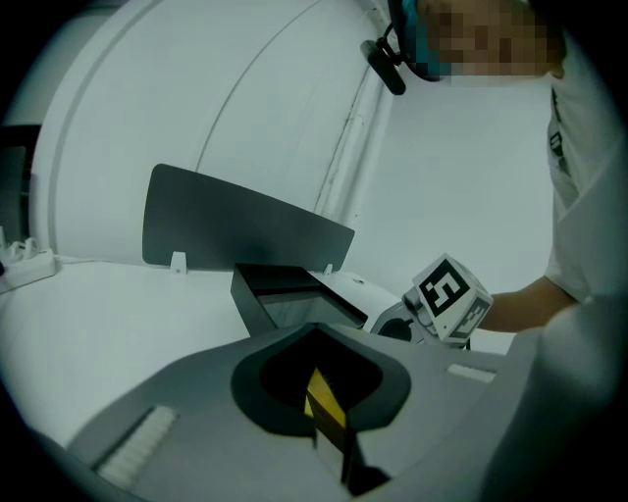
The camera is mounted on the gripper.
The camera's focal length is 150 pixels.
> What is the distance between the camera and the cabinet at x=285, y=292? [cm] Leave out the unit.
30.3
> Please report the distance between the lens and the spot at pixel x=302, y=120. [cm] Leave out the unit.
48.9
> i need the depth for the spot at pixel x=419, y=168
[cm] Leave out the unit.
72.9
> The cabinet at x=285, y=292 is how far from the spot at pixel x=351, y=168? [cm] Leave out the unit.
79.8
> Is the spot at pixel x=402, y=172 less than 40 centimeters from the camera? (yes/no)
No.
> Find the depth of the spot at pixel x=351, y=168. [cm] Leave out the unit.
78.5
